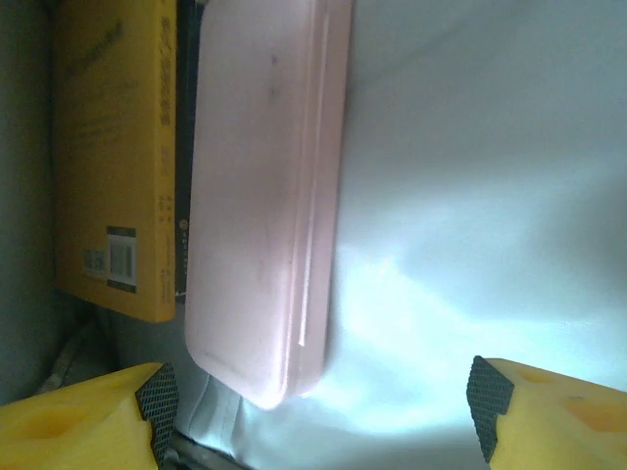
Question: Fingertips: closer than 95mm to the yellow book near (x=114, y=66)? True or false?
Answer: False.

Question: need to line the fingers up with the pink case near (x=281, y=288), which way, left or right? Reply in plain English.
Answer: Left, I think.

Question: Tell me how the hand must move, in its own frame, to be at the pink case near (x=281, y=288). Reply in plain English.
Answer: It's 16mm to the left, 21mm down and 72mm forward in the gripper's frame.

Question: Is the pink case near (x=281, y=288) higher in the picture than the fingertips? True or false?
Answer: True.

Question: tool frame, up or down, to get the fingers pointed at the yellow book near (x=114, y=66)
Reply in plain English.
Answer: Go up.

